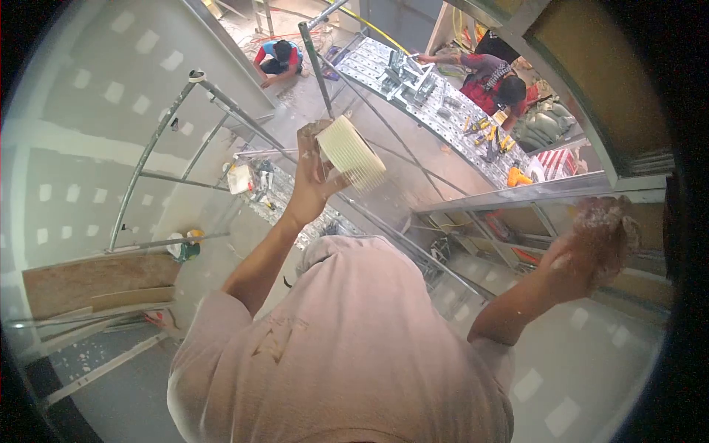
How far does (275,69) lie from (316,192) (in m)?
2.485

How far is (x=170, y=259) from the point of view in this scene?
228.3cm

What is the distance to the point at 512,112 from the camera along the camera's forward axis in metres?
1.054

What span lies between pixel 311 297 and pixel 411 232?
213.7 centimetres

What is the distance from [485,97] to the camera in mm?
1082

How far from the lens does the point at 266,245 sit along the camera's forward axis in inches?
14.74

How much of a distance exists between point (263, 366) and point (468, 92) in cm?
180.0

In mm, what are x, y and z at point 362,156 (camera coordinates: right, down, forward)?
(39, -101, 301)

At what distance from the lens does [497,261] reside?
1148 millimetres

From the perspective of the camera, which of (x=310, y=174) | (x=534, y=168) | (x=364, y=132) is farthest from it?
(x=364, y=132)

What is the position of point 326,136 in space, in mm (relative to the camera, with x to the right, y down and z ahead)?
(-11, -131, 302)

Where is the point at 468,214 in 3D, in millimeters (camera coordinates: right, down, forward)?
(765, -84, 1132)

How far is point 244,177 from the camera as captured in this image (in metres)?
1.508

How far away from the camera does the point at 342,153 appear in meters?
0.300

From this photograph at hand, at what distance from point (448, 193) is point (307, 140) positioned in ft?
6.413

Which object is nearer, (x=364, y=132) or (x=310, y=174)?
(x=310, y=174)

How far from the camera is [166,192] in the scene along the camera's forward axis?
1.844 meters

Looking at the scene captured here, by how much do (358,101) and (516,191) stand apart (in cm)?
186.9

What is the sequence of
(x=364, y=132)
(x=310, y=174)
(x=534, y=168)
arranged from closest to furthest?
1. (x=310, y=174)
2. (x=534, y=168)
3. (x=364, y=132)

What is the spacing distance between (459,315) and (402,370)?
58.94 inches

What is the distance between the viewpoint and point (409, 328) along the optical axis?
271 millimetres

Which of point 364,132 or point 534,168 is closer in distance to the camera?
point 534,168
